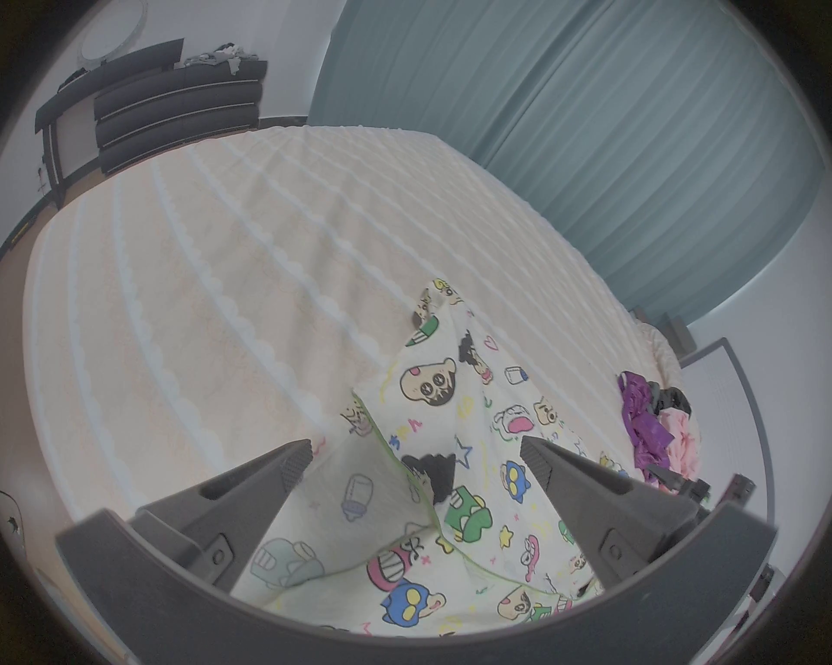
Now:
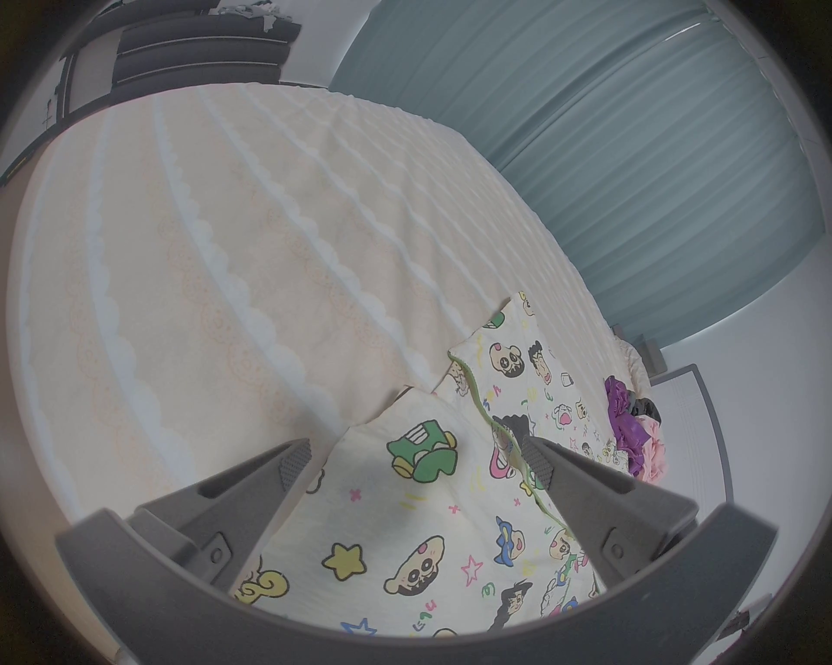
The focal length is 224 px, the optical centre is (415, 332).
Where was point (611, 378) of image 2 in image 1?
[626, 373]
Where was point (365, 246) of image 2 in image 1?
[269, 292]
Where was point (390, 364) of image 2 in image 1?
[277, 408]
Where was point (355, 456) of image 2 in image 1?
hidden
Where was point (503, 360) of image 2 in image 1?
[428, 389]
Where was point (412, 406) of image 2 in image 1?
hidden
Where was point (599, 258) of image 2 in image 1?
[605, 238]
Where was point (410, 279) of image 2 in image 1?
[314, 316]
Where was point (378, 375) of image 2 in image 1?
[264, 419]
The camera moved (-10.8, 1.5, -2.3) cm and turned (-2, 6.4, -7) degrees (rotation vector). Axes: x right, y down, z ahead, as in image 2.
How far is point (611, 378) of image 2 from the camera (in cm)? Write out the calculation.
Same point in image 1: (626, 373)
Lens distortion: too large to triangulate
Depth by eye: about 50.2 cm
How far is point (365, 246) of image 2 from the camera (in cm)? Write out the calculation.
Same point in image 1: (269, 292)
Lens distortion: too large to triangulate
Depth by eye: about 19.4 cm
